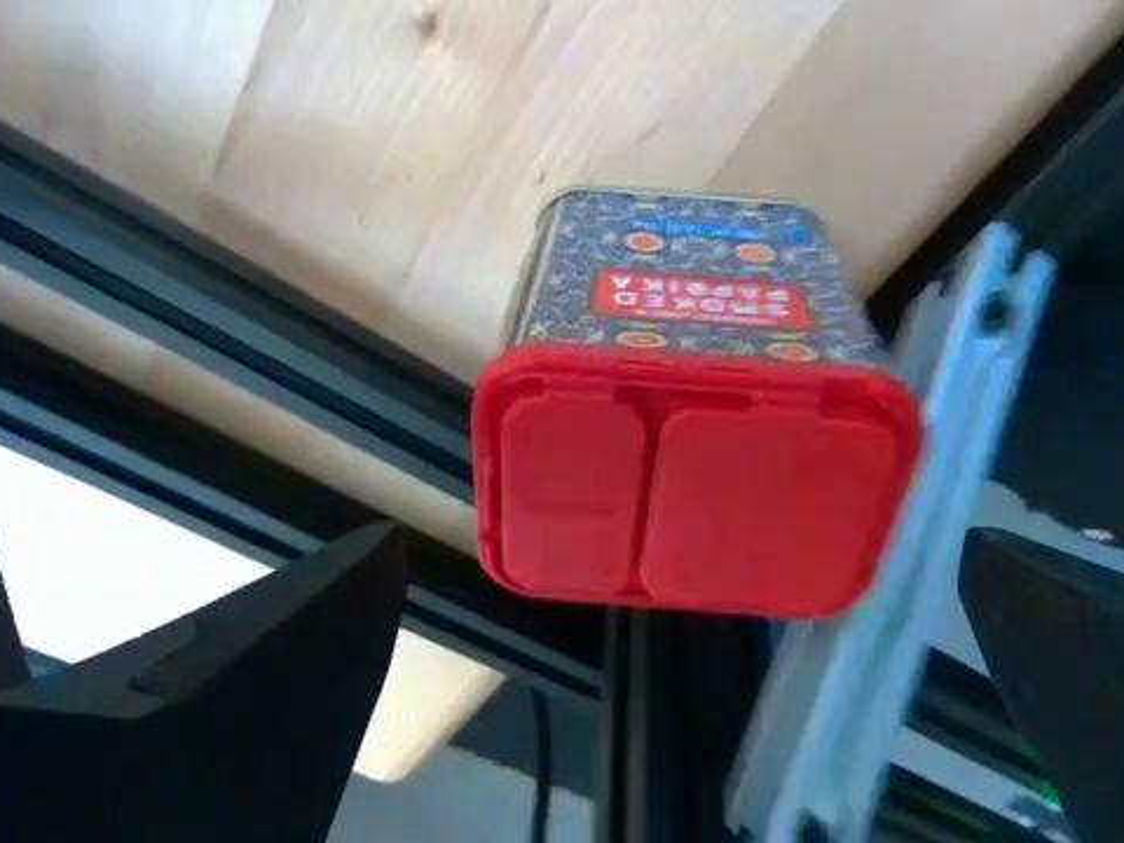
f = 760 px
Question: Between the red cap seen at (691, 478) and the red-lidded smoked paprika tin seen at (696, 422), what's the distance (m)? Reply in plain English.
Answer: Measured point to point, the red cap seen at (691, 478) and the red-lidded smoked paprika tin seen at (696, 422) are 0.010 m apart.

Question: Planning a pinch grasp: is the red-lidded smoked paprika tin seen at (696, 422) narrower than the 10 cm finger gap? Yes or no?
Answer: yes

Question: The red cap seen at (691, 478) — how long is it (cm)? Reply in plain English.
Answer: Along its longest axis, the red cap seen at (691, 478) measures 6.5 cm.

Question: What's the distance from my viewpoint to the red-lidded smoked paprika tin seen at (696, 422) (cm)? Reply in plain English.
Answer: The estimated depth of the red-lidded smoked paprika tin seen at (696, 422) from the camera is 11.0 cm.

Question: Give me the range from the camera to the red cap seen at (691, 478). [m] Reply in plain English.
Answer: The red cap seen at (691, 478) sits 0.116 m from the camera.

